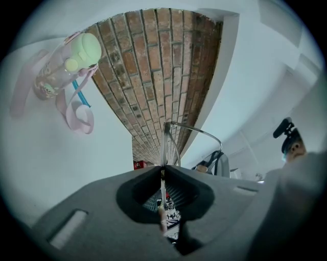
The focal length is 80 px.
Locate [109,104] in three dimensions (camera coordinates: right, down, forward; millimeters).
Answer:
(-343, -157, 416)

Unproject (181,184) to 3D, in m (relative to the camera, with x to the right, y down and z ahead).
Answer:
(0.020, 0.062, 0.074)

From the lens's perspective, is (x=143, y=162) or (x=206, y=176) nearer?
(x=206, y=176)

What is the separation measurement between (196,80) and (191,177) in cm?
56.5

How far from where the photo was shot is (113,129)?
1.410ft

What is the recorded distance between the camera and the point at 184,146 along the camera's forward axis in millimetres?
1573

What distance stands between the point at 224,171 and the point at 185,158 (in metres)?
1.838

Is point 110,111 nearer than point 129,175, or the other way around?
point 129,175

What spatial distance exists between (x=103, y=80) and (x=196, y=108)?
72.4cm

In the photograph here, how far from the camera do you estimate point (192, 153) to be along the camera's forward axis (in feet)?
5.109

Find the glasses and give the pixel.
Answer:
(197, 131)

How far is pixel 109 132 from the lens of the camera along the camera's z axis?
1.277 ft

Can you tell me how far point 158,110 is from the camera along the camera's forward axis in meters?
0.582

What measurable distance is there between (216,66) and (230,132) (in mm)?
1349

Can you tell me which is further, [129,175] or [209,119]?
[209,119]

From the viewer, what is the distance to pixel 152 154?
4.653 ft

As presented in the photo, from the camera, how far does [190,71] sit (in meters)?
0.384

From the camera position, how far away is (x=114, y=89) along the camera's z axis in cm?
35.5
